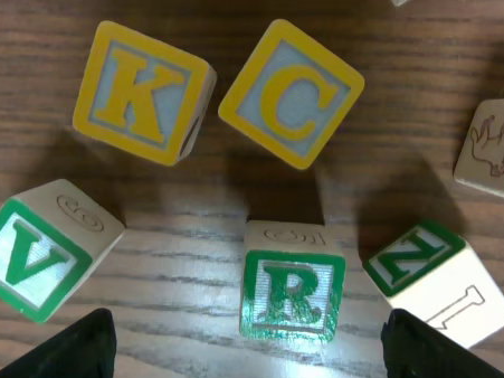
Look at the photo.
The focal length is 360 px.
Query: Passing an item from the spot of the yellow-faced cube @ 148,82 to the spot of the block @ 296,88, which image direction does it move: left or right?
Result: Right
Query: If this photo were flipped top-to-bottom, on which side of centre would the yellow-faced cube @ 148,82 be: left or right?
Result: Left
